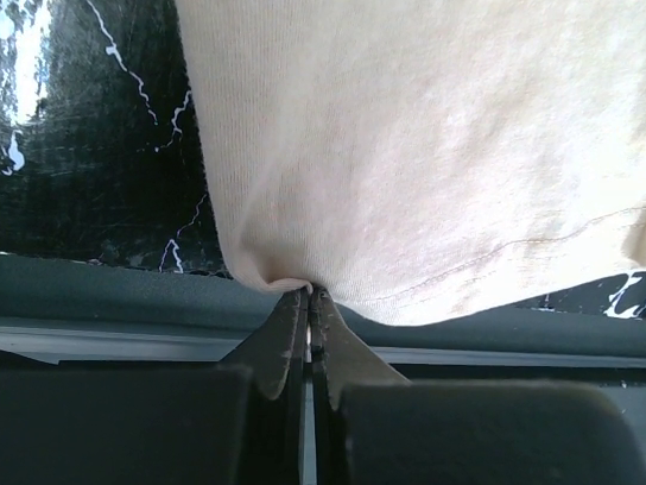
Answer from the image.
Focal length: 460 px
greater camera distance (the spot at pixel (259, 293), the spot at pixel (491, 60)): spot at pixel (259, 293)
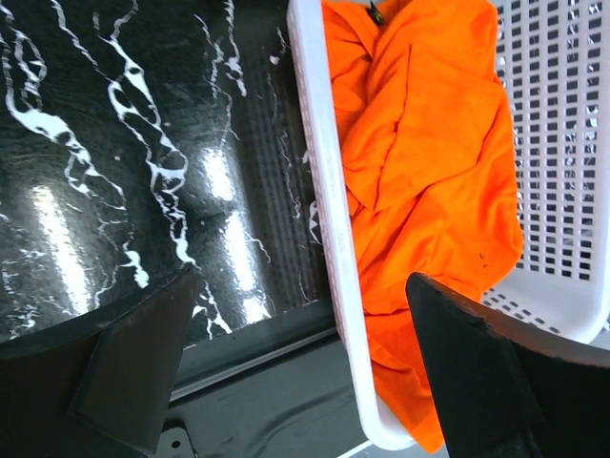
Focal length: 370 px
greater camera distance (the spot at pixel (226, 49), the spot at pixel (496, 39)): spot at pixel (496, 39)
